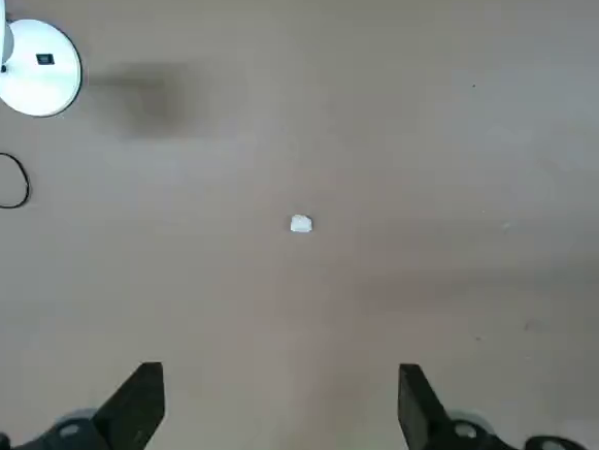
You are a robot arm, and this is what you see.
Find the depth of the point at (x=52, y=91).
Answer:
Roughly 0.633m from the viewpoint.
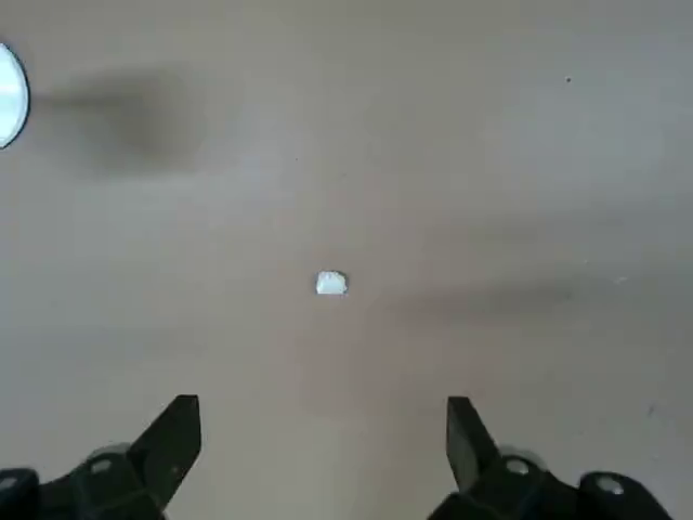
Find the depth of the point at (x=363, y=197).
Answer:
Roughly 0.478m from the viewpoint.
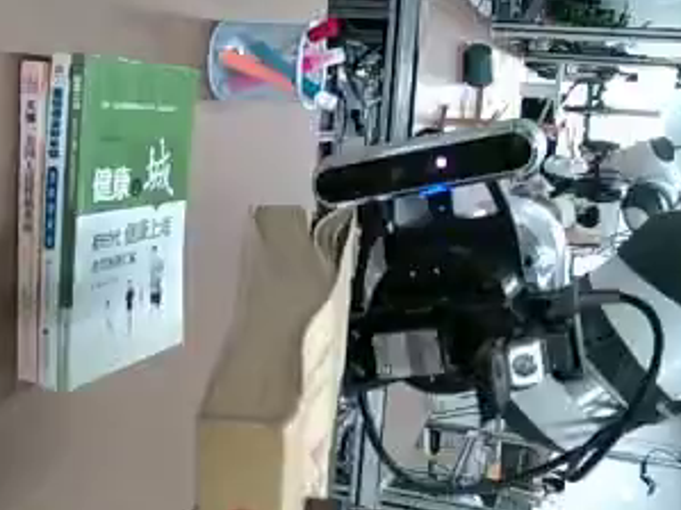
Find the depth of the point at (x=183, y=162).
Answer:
Roughly 0.744m from the viewpoint.
